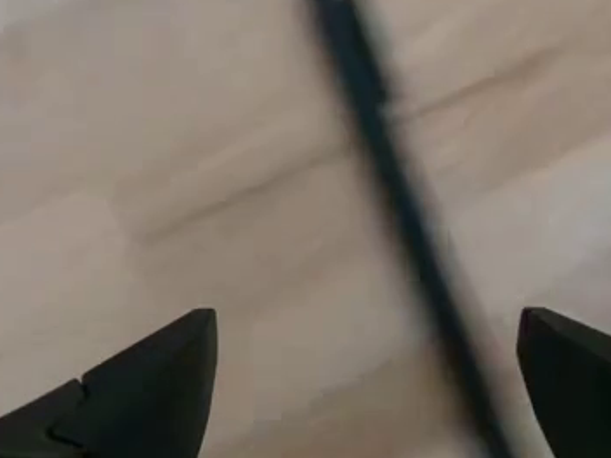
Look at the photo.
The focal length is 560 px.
| distance from camera to the spot at <346, 342> | 13.3 centimeters |
| the spot at <474, 92> camera range | 14.4 centimeters |
| the spot at <332, 23> distance from the spot at <346, 342> | 8.2 centimeters |
| depth to the spot at <332, 23> | 14.8 centimeters |
| range to the spot at <209, 255> | 13.7 centimeters |
